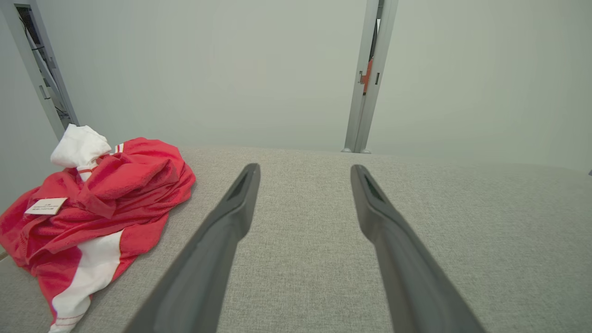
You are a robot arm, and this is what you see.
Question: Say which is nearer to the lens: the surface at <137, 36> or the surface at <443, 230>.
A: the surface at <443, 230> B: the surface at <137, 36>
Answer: A

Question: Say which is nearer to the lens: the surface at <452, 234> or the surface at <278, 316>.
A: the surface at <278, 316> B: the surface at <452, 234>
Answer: A

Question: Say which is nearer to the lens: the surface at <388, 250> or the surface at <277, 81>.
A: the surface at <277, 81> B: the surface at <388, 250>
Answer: B

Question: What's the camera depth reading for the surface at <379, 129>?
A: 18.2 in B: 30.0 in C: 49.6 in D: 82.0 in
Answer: B

